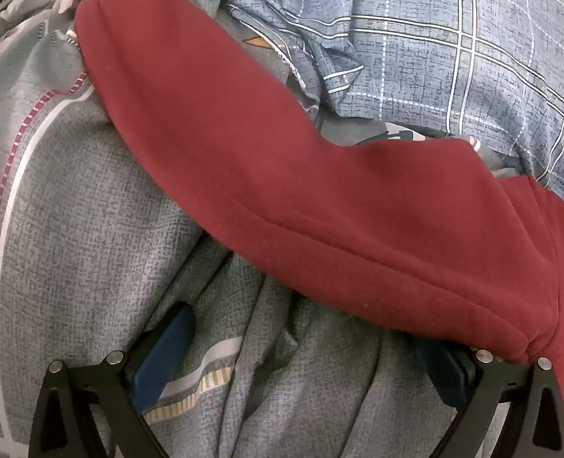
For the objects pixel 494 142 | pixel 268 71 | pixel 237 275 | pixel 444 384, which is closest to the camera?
pixel 444 384

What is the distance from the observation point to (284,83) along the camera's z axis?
17.0 cm

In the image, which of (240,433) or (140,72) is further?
(140,72)

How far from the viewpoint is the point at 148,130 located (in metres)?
0.10

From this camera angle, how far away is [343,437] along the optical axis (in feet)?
0.22

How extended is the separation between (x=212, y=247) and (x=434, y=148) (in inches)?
5.27

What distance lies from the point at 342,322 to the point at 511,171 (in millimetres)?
225

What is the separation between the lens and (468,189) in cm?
11.1

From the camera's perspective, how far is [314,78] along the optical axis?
0.679 ft

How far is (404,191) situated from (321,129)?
0.400ft

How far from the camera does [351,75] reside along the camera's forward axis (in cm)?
21.2

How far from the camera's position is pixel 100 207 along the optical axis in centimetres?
8.6

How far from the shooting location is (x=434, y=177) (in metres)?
0.12

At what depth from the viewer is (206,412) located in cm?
7.3

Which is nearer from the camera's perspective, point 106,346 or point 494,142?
point 106,346

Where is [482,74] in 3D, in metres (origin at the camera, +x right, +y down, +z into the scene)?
(0.182, -0.143, 0.150)

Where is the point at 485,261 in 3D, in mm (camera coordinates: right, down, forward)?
(90, 15, 89)

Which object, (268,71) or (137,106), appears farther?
(268,71)

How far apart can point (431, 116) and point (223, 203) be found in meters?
0.23

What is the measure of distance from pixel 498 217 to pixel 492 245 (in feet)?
0.07

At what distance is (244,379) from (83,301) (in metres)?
0.07

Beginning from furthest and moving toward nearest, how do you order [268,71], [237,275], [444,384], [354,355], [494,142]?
[494,142], [268,71], [237,275], [354,355], [444,384]

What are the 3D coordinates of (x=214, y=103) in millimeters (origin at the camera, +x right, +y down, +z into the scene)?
(-35, -63, 117)
